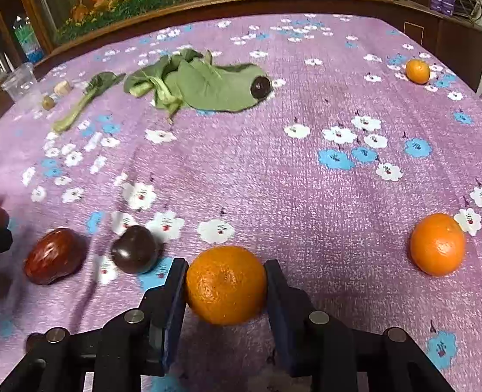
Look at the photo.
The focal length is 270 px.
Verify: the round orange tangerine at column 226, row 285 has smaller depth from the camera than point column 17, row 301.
Yes
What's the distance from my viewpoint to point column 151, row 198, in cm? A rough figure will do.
I'd say 18 cm.
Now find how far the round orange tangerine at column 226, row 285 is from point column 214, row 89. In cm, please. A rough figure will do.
roughly 23 cm
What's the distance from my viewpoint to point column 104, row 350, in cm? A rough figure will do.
Its depth is about 6 cm.
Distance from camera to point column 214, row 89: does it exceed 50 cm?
No
